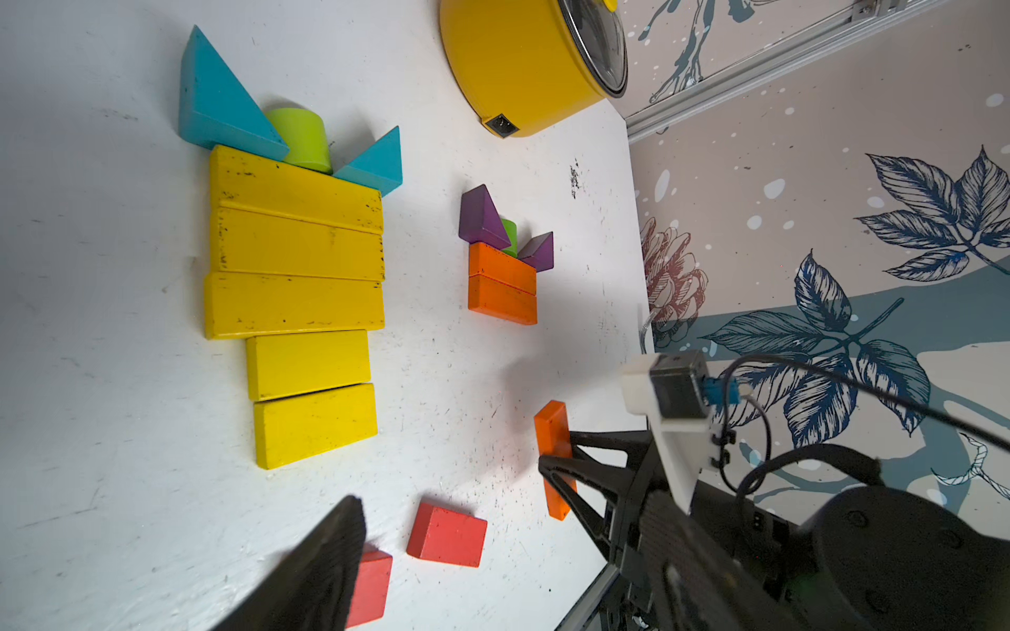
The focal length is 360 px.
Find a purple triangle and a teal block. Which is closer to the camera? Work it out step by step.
Purple triangle: pixel (482, 229), depth ≈ 30.2 cm
Teal block: pixel (222, 116), depth ≈ 16.4 cm
Comparison: 16.4 < 30.2
Closer: teal block
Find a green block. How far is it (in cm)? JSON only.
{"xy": [510, 251], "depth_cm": 35.2}
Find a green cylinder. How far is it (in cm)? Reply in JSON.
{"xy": [300, 128], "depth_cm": 20.4}
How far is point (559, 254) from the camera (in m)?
0.461
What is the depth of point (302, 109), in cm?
20.7
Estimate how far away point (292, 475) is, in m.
0.192
